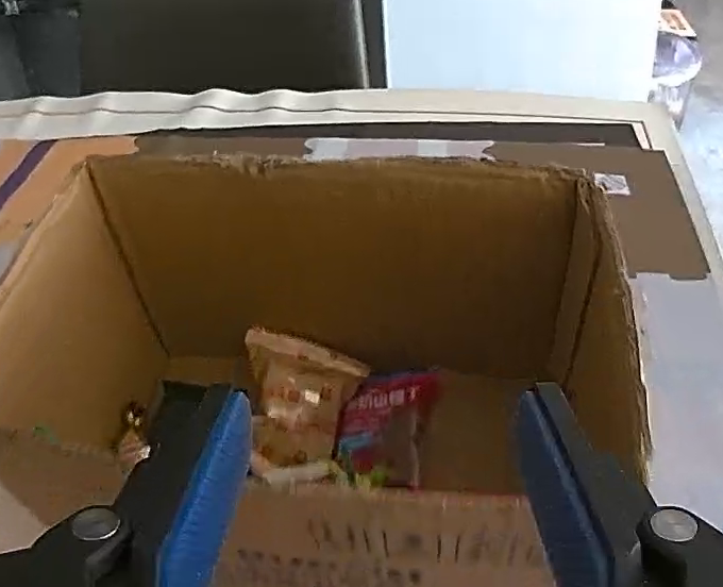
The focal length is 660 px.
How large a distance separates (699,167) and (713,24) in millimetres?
1254

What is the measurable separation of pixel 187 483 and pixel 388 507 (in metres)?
0.089

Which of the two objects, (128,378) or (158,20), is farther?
(158,20)

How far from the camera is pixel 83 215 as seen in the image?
0.954 ft

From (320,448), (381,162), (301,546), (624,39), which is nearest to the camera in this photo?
(301,546)

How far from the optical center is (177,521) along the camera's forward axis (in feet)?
0.269

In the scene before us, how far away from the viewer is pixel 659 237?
0.447 metres

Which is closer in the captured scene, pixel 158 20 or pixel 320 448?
pixel 320 448

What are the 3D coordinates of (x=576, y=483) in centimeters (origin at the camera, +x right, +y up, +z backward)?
(3.1, -2.8, -8.9)

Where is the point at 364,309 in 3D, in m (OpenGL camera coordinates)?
(0.001, -0.008, -0.333)

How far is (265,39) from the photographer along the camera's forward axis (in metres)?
0.714

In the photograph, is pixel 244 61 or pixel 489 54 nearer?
pixel 244 61

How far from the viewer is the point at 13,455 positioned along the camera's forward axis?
0.198m

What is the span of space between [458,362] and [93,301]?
7.66 inches

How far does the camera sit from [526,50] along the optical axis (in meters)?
1.327

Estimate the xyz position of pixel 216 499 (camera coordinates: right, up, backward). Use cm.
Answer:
(-2.2, -3.2, -9.6)

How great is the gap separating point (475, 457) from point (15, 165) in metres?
0.528

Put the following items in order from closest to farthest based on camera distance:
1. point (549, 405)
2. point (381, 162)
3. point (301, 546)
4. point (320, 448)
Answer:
point (549, 405), point (301, 546), point (381, 162), point (320, 448)

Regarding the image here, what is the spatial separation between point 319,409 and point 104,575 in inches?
10.10

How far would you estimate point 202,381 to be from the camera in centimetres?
37.5

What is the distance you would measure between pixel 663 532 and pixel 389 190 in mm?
215

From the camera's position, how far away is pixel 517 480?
12.53 inches

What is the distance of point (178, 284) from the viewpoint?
34.1 centimetres
